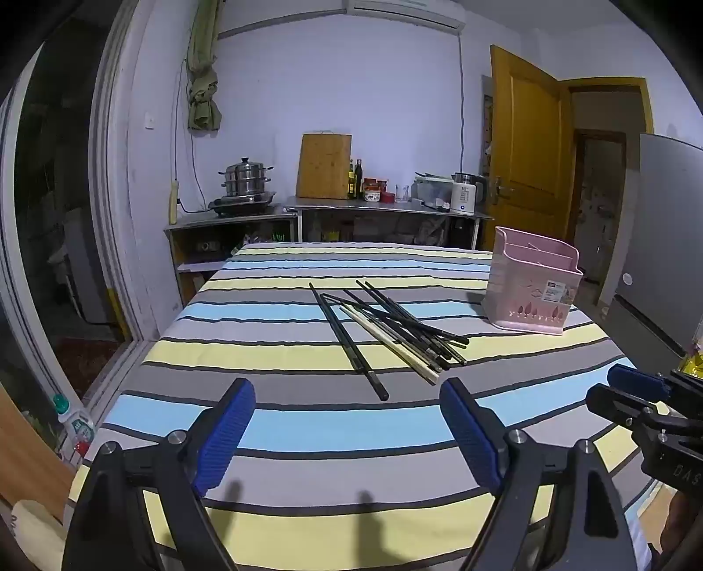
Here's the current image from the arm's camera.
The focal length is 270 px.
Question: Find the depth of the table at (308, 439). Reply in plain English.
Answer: Its depth is about 20.4 cm.

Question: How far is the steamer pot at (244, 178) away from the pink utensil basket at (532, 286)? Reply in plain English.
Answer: 142.1 cm or so.

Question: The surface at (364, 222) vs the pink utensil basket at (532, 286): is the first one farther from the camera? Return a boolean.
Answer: True

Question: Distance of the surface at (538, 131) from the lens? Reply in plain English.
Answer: 118.5 cm, roughly.

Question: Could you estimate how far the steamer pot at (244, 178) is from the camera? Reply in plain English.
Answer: About 127.0 cm.

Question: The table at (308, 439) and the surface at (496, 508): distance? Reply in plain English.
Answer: Estimated: 18.6 cm.

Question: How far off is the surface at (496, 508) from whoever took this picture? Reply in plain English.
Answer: Approximately 4.2 cm.

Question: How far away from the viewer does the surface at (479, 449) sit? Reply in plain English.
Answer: About 6.9 cm from the camera.

